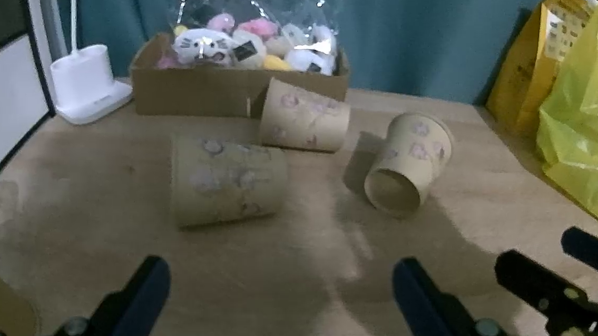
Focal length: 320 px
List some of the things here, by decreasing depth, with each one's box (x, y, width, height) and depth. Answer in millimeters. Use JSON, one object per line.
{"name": "plush toy", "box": [266, 24, 43, 33], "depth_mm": 372}
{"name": "plush toy", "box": [312, 25, 25, 30], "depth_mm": 369}
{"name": "plush toy", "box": [285, 48, 50, 27], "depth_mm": 360}
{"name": "cardboard box", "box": [130, 33, 220, 85], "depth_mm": 350}
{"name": "plush toy", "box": [263, 54, 29, 17], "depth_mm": 349}
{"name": "plush toy", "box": [238, 17, 40, 24], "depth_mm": 347}
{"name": "plush toy", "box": [156, 53, 24, 16], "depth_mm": 338}
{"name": "plush toy", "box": [207, 13, 29, 20], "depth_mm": 333}
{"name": "plush toy", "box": [231, 29, 36, 40], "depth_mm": 332}
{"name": "plush toy", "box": [173, 28, 61, 38], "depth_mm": 309}
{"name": "brown paper cup", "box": [259, 78, 91, 74], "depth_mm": 296}
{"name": "brown paper cup", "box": [364, 113, 89, 105], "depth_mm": 252}
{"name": "brown paper cup", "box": [171, 136, 117, 91], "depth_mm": 217}

